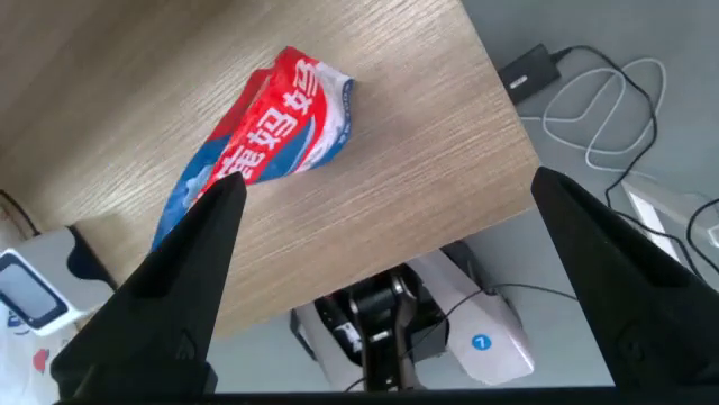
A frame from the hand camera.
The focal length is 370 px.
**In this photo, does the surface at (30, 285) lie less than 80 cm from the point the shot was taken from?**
yes

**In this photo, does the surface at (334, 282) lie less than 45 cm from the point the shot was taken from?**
yes

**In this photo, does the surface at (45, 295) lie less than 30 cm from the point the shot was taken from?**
no

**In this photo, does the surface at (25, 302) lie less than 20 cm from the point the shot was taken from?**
no

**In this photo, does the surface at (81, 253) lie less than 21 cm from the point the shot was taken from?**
no

